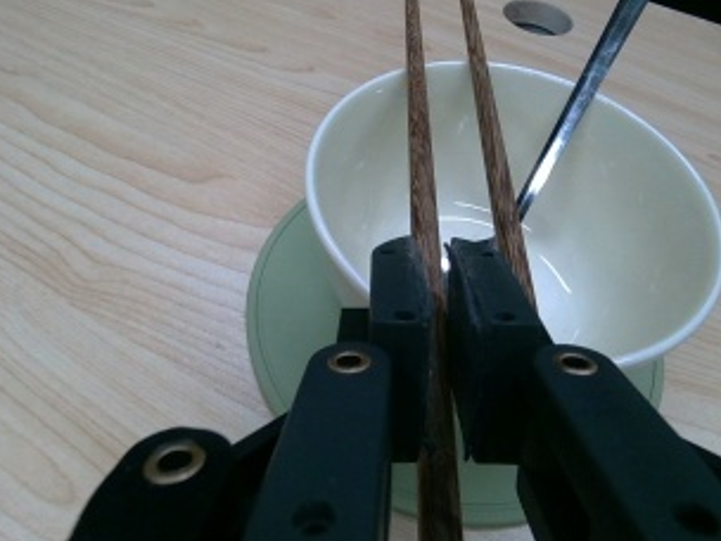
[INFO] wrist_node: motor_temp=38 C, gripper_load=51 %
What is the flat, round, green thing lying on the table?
A coaster or mat
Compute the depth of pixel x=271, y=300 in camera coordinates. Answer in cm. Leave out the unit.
19.6
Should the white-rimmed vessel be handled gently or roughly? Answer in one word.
Gently
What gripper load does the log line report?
51 %
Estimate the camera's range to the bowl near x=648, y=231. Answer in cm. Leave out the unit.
16.7
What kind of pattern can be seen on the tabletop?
It has a pale wood-grain pattern with wavy, curving lines.
